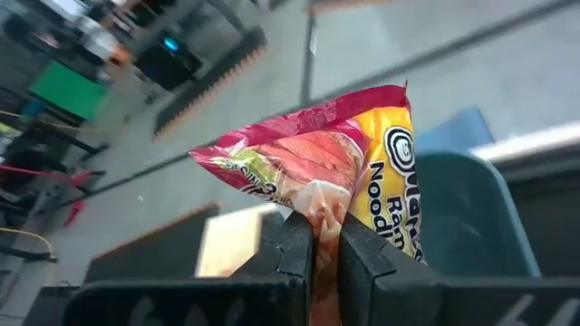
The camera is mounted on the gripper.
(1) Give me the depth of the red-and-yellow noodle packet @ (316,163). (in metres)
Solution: ~0.106 metres
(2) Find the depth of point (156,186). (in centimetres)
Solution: ~247.4 centimetres
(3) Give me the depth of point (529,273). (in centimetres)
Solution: ~13.2 centimetres
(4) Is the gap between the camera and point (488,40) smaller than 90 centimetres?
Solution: no
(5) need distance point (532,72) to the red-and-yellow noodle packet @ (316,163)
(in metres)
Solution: ~1.383 metres
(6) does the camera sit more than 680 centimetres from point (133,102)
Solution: no
